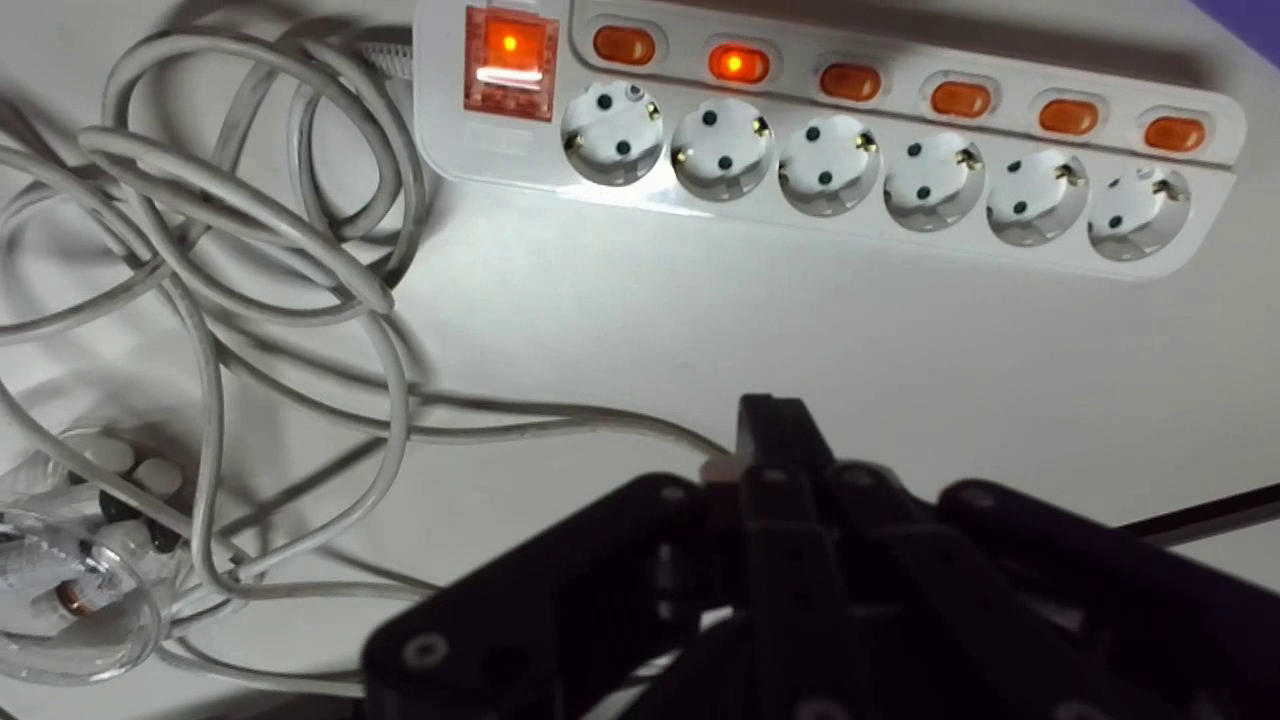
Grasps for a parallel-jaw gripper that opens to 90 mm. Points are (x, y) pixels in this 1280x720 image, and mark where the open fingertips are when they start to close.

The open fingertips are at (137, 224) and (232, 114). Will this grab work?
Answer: Yes

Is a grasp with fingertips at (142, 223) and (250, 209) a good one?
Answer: No

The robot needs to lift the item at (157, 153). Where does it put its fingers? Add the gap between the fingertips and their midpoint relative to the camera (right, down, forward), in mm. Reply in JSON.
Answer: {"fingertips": [[168, 277], [275, 136]], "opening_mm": 86, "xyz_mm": [-177, -64, 307]}

